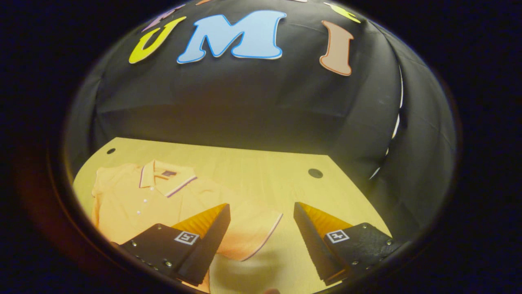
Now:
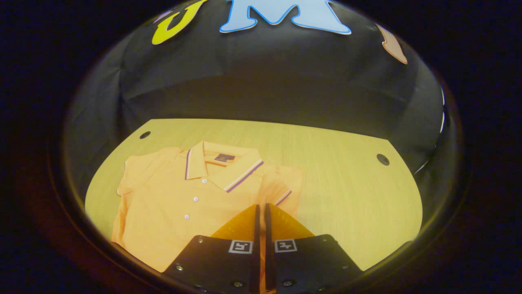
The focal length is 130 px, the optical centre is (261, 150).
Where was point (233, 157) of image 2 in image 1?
[175, 173]
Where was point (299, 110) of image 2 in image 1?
[233, 134]
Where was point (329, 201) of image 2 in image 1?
[246, 208]
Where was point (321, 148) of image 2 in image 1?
[248, 166]
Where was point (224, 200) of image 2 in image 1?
[164, 203]
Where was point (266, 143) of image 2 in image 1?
[201, 163]
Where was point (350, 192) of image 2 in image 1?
[270, 201]
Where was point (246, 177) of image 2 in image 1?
[181, 188]
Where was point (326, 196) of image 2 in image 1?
[244, 204]
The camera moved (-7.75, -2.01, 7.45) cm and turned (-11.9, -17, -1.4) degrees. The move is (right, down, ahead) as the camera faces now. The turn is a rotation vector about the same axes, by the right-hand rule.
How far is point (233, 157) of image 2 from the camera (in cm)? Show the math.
Match in image 1: (175, 173)
Lens distortion: too large to triangulate
Depth by eye ≈ 27.6 cm
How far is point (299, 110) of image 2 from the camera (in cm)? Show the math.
Match in image 1: (233, 134)
Lens distortion: too large to triangulate
Depth by eye ≈ 36.1 cm
